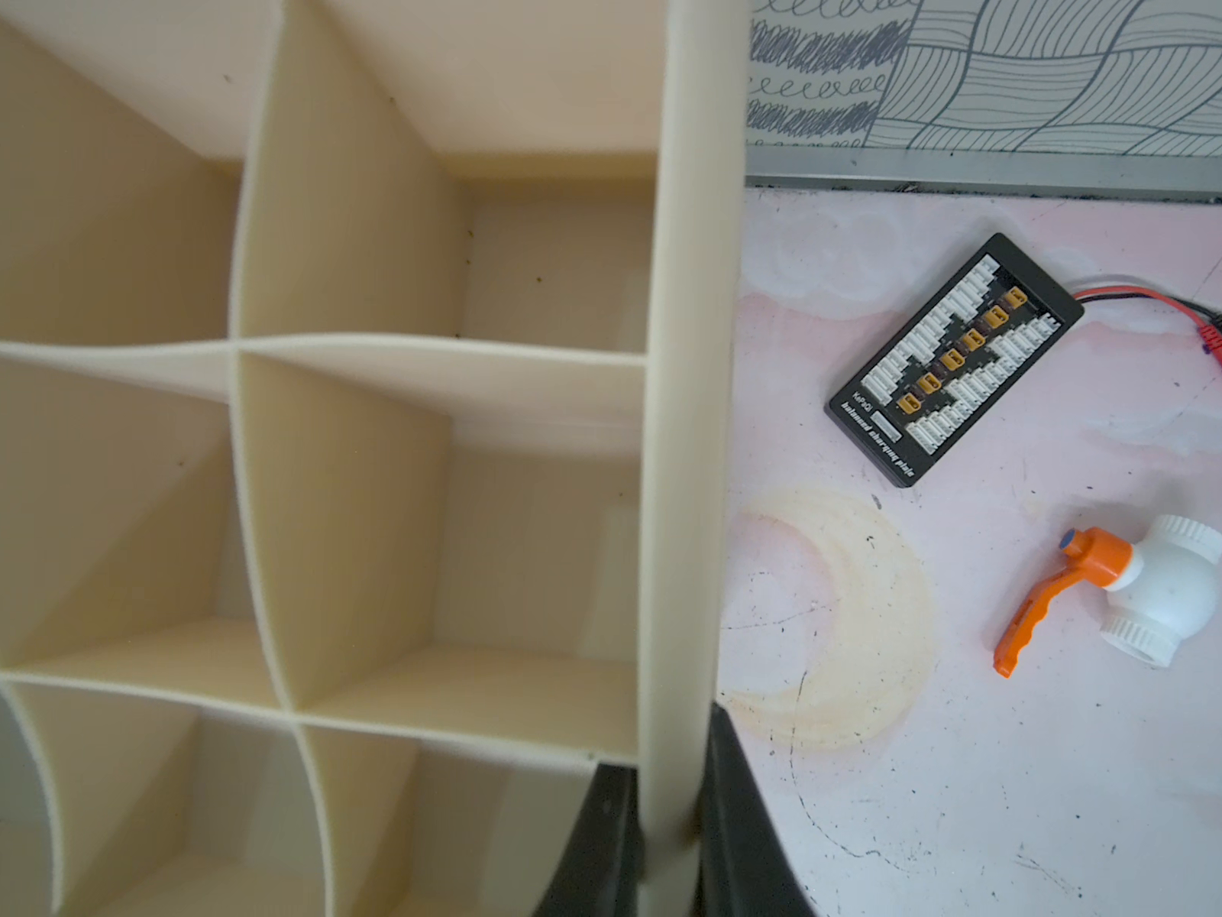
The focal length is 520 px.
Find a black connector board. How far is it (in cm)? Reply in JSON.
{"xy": [998, 313], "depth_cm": 30.7}
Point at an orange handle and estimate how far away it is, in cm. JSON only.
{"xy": [1100, 555], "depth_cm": 28.4}
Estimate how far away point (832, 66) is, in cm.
29.7
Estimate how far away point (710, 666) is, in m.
0.071
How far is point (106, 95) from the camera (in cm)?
12.3
